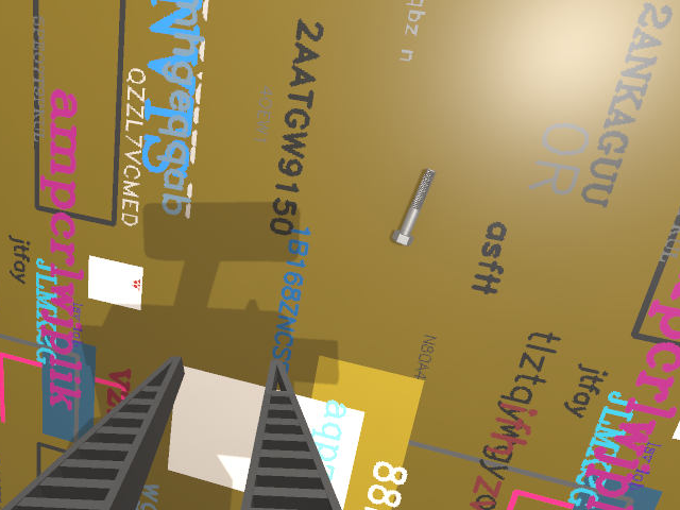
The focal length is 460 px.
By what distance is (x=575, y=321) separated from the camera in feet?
0.69

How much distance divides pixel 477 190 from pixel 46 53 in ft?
0.69

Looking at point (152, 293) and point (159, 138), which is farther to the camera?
point (152, 293)

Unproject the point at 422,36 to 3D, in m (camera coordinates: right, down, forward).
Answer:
(0.033, -0.089, 0.189)

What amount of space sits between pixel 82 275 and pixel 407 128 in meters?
0.18

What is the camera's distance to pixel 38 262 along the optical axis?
24.0cm

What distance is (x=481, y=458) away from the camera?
23.2 centimetres

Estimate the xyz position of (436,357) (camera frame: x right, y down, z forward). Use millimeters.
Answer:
(45, 49, 222)

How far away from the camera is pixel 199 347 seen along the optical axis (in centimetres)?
23.9

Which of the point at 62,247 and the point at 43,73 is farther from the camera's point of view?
the point at 62,247

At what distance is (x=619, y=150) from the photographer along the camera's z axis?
19.0 cm

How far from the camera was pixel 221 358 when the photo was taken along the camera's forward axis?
0.783 ft

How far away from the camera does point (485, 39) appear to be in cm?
18.6

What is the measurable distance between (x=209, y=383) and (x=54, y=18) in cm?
19.3

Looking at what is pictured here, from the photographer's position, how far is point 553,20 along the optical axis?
0.18 meters

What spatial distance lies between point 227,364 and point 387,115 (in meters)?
0.15
